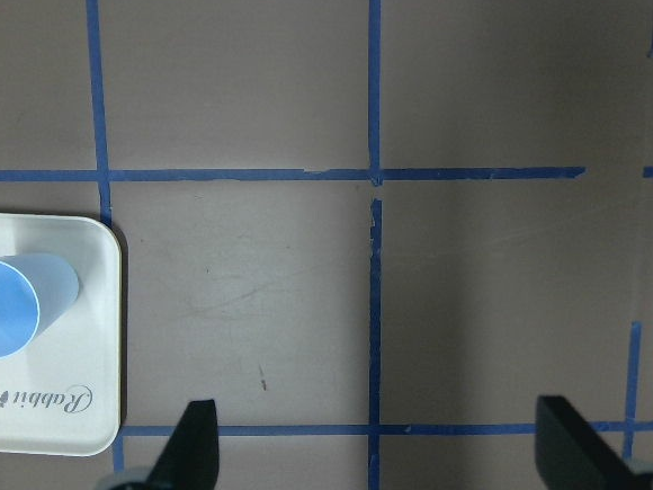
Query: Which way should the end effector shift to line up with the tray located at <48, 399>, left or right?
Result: Left.
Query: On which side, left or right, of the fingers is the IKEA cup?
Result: Left.
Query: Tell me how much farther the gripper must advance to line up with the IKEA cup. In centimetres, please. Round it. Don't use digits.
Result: Twenty-nine centimetres.
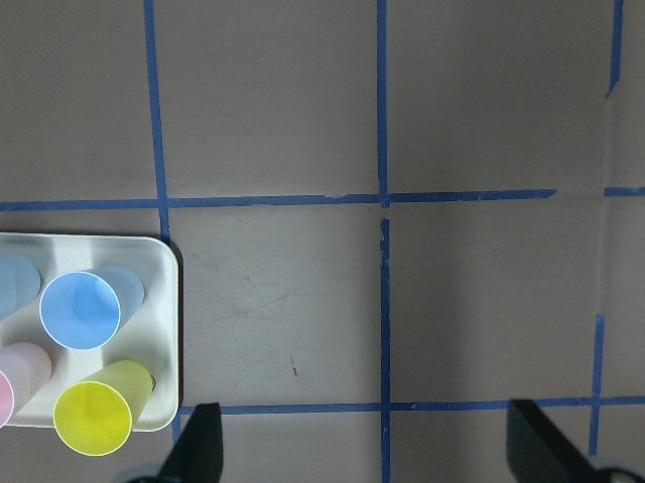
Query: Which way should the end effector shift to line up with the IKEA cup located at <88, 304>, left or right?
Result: Left.
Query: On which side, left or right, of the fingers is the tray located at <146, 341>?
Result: Left.
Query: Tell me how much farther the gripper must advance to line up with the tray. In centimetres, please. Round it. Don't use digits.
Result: Thirty-six centimetres.
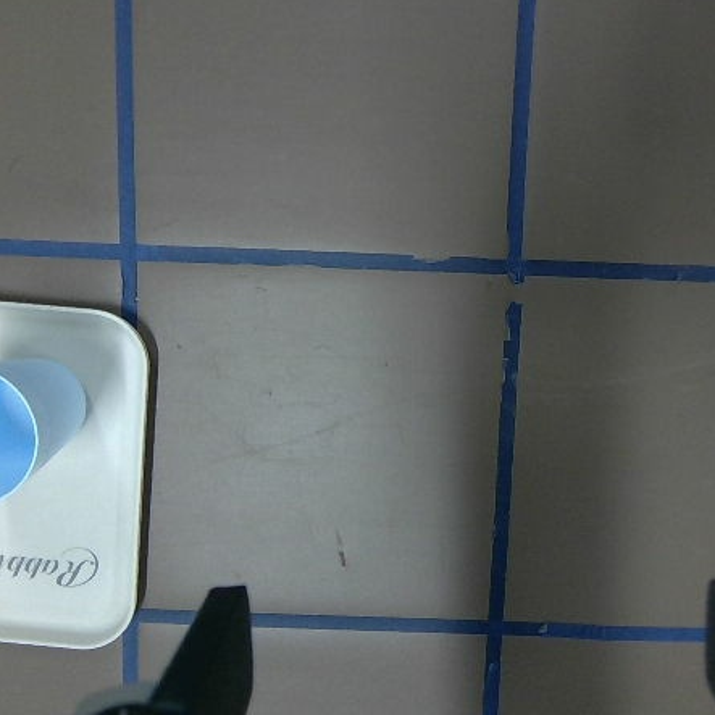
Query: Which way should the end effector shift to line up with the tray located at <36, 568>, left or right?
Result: Left.
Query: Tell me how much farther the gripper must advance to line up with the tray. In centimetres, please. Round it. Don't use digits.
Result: Thirty-one centimetres.
